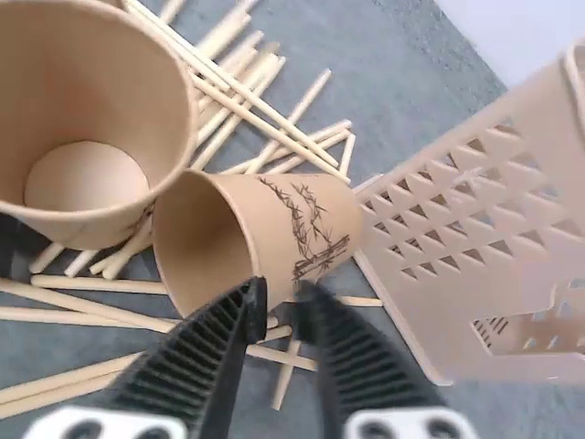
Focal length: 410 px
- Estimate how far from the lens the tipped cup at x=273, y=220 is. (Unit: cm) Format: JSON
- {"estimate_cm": 17.0}
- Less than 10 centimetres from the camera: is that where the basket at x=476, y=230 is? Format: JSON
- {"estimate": false}
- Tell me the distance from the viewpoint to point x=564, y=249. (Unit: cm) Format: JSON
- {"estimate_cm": 17.6}
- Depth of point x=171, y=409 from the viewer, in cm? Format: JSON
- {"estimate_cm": 8.0}
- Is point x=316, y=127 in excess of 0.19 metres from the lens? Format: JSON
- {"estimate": true}
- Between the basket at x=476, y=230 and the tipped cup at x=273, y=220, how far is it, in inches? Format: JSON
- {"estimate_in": 4.1}
